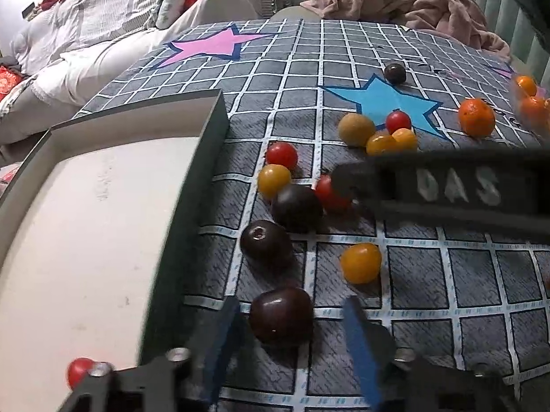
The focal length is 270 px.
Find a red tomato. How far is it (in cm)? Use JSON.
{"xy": [78, 370], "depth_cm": 8.5}
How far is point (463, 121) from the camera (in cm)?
20.2
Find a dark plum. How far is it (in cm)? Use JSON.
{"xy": [281, 316], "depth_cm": 10.7}
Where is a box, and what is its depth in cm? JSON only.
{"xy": [183, 213], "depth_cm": 12.9}
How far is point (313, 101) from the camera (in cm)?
22.9
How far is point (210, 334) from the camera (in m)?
0.090
